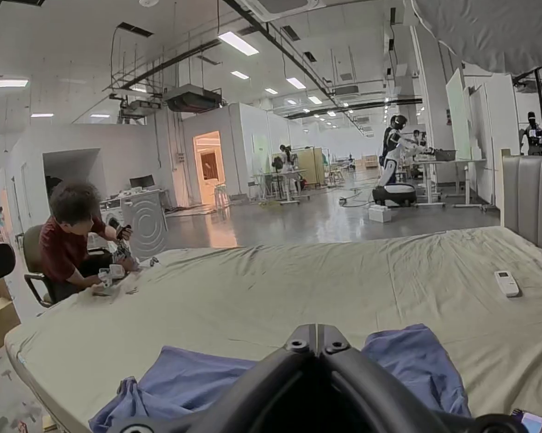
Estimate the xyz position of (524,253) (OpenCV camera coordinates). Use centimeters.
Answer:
(88.3, 13.5, 62.1)

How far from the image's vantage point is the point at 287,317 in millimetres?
677

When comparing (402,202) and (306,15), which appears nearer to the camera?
(402,202)

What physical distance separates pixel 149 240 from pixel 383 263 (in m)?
2.73

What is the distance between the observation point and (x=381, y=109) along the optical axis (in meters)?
6.78

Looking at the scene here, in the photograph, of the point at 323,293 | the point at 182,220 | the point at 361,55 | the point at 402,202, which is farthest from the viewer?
the point at 361,55

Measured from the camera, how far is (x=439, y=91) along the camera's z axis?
461.5 centimetres

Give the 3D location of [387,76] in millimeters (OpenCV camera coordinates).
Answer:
(3307, -4203, 6545)

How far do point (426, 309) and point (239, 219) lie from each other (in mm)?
4829

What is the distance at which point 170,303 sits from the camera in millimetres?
864

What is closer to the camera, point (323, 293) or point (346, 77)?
point (323, 293)

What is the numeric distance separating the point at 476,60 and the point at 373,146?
21.405 feet

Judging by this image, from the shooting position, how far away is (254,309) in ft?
2.44

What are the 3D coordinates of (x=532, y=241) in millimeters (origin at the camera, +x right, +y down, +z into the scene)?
(983, 100, 650)

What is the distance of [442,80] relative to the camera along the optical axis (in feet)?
14.85

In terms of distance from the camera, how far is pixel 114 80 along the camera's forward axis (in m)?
6.23

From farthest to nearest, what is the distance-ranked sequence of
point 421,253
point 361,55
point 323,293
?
point 361,55 > point 421,253 > point 323,293

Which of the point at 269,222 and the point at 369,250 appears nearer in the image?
the point at 369,250

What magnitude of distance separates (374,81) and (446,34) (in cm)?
727.5

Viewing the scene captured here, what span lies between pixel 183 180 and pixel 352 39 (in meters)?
6.91

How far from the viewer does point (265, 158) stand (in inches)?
315.82

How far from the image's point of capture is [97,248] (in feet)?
4.88

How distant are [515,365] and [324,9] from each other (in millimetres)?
7809
